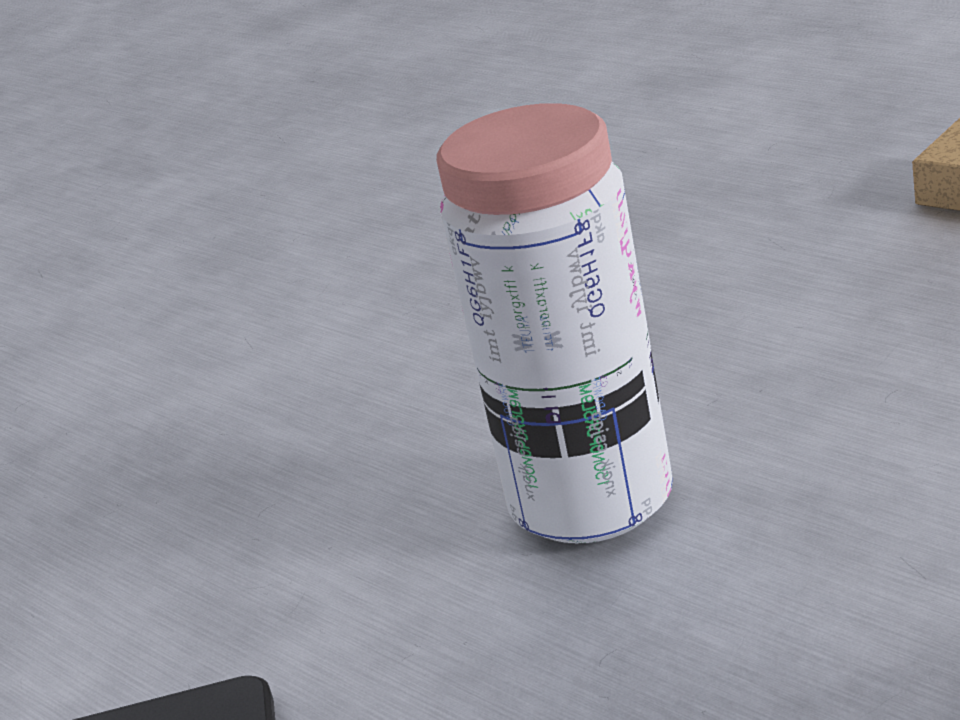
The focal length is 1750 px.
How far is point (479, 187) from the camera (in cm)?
55.4
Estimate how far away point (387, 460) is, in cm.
69.6
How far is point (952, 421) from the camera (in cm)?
64.5
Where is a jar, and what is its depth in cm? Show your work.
Pixel: (556, 320)
Endpoints: (516, 107), (589, 542)
Apparent size = √((589 - 516)² + (542 - 107)²) = 441 px
Physical size ≈ 15.4 cm
Depth = focal length · physical size / apparent size = 1750 · 15.4 / 441 = 61.1 cm
